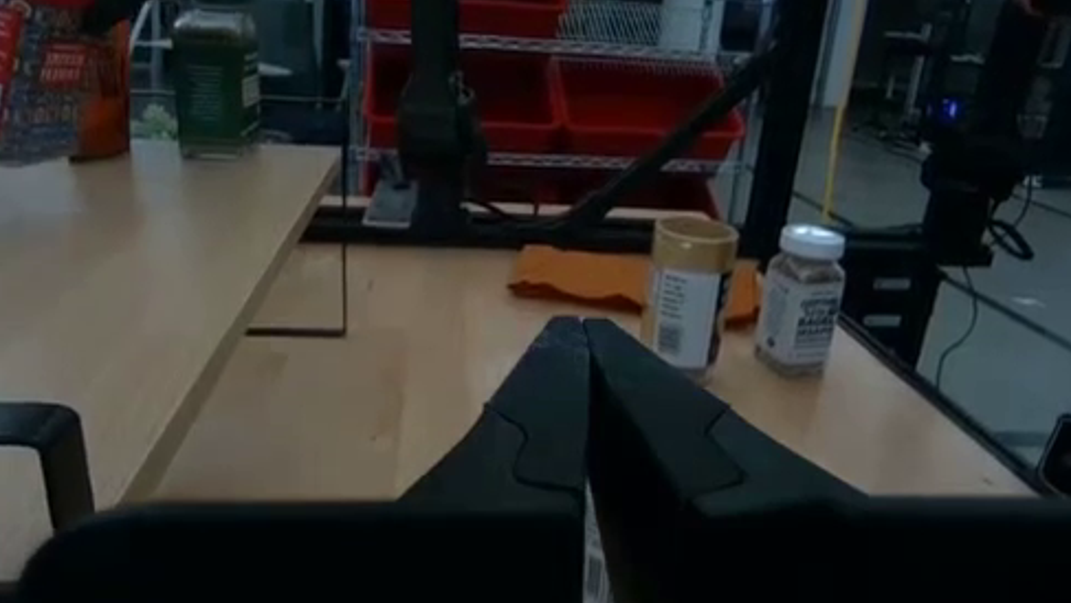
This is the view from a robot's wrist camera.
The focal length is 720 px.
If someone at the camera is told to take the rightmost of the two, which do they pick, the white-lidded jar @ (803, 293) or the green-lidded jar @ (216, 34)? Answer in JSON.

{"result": "the white-lidded jar"}

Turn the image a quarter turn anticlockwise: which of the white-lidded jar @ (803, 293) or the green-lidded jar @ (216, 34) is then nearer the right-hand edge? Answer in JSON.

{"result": "the white-lidded jar"}

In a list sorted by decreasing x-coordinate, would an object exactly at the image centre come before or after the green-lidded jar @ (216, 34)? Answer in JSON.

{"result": "before"}

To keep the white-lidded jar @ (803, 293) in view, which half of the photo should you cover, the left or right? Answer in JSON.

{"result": "left"}

